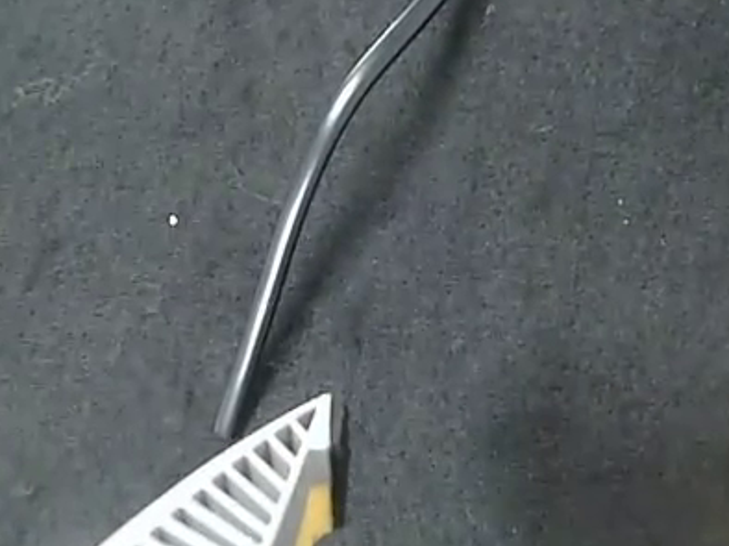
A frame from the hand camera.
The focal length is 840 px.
Operator: What's the depth to the spot at pixel (298, 385)? A rough figure will do. Don't use digits.
Robot: One hundred seventy-three millimetres
Operator: When you look at this picture and think about how far things are from the camera, which would you say is nearer, the spot at pixel (646, 463) or the spot at pixel (200, 93)?
Robot: The spot at pixel (646, 463)
Operator: How far is it from the spot at pixel (200, 93) over to the spot at pixel (247, 115)? A rough figure will do. Don't use digits.
Robot: Thirteen millimetres
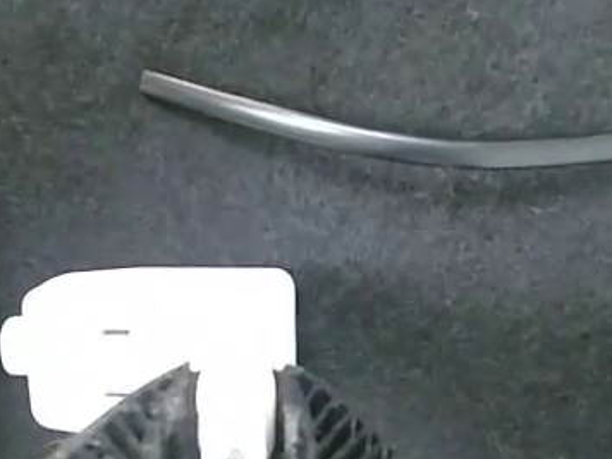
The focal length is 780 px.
Operator: What's the depth to the spot at pixel (193, 110)? A rough figure will do. Don't use digits.
Robot: One hundred fifty-one millimetres
Operator: How far is it from the spot at pixel (81, 269) over to the spot at pixel (368, 86)? A rough figure will do. Don't use digits.
Robot: Sixty-eight millimetres
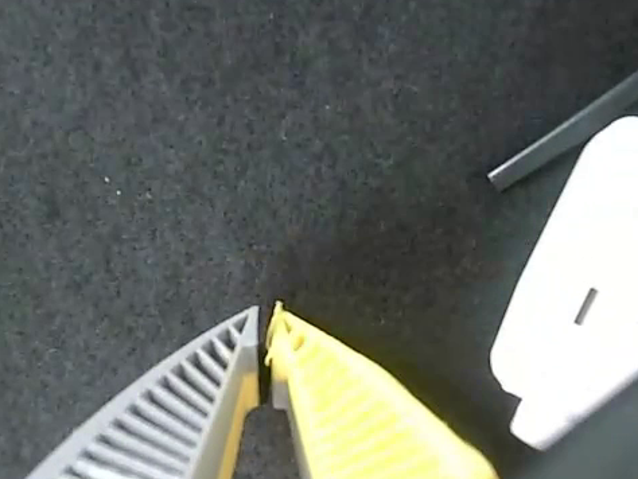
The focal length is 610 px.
Operator: What's the depth to the spot at pixel (210, 106)? A rough figure will do. Don't use digits.
Robot: One hundred thirty-three millimetres
Operator: How far is it from the spot at pixel (323, 407) over to the spot at pixel (201, 365)? A rough figure will do. Don't use digits.
Robot: Twenty-five millimetres
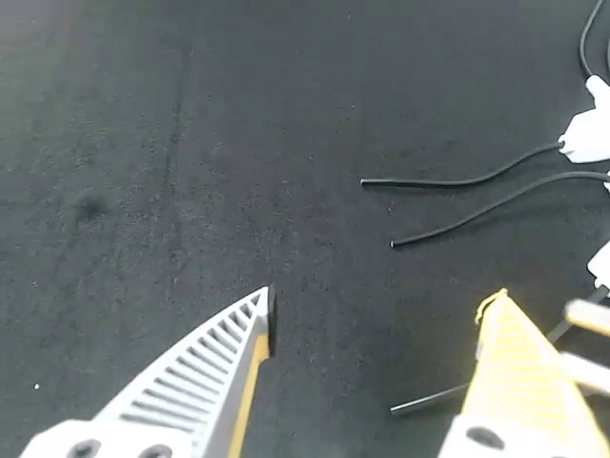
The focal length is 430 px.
Operator: What's the depth to the spot at pixel (300, 220)? A rough figure will do. Don't use digits.
Robot: Two hundred sixty-nine millimetres
Operator: How far is it from the spot at pixel (24, 26) over to the spot at pixel (193, 385)? A rough figure will do. Don't use digits.
Robot: Four hundred twelve millimetres
